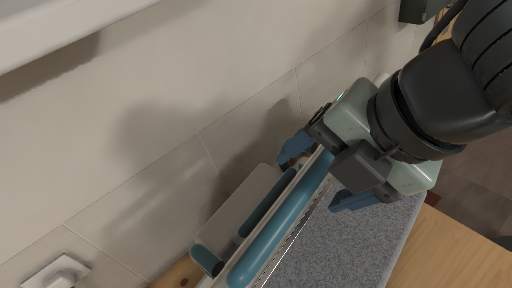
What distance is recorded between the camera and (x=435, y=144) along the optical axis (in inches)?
7.03

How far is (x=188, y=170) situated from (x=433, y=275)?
0.582 m

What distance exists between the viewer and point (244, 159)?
72.6cm

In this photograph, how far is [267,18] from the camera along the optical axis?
0.569m

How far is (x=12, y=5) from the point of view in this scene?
0.712 feet

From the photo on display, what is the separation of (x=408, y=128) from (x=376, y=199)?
107 mm

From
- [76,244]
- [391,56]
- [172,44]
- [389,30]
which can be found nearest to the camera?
[172,44]

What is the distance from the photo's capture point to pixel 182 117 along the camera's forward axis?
1.803ft

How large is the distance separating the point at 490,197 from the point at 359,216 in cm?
143.0

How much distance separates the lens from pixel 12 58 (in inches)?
7.42

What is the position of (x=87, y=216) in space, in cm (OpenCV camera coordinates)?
(-32.4, 14.0, 51.7)

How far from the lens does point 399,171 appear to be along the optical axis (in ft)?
0.673

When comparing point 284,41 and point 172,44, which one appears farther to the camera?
point 284,41

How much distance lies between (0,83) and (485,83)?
1.666 ft

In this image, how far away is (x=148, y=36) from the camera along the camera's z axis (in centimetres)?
44.2

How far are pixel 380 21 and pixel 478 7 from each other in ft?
2.666

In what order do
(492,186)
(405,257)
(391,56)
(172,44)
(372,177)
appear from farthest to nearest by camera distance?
(492,186)
(391,56)
(405,257)
(172,44)
(372,177)

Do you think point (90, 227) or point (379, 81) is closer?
point (379, 81)

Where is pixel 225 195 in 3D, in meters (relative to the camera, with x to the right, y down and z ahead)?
(-0.085, 0.143, 0.744)

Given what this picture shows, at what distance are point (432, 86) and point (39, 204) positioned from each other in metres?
0.572

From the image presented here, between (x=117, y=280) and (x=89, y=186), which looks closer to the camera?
(x=89, y=186)

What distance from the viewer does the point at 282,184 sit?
1.561 ft

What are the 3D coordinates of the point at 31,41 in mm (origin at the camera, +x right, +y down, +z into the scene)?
(-159, -73, 191)
